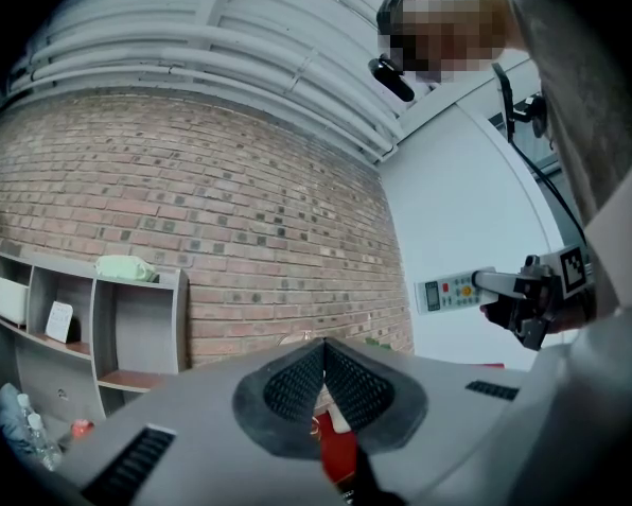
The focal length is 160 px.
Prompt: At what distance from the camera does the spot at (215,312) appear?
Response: 48.8 centimeters

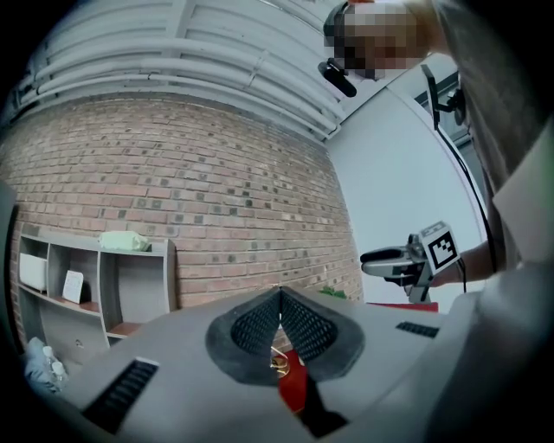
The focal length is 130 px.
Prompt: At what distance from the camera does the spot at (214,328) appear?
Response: 4.8 centimeters

